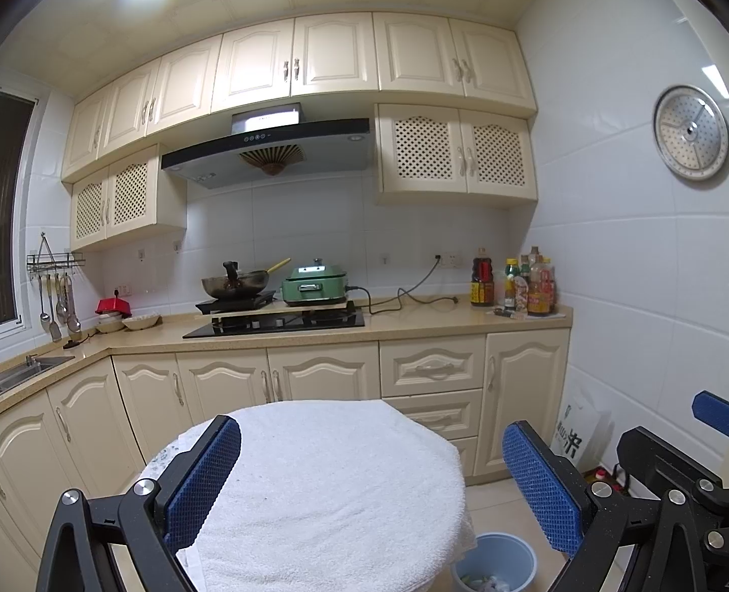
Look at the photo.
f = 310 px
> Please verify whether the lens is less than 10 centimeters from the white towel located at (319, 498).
No
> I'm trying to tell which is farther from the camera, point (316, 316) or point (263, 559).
Point (316, 316)
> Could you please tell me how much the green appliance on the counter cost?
I'm sorry, but I can't tell its price from the photo.
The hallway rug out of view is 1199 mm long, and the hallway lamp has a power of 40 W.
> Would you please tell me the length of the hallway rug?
The hallway rug is 1199 mm long.
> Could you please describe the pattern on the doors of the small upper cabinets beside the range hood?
Those doors have a crisscross lattice pattern.
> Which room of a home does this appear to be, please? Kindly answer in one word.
Kitchen
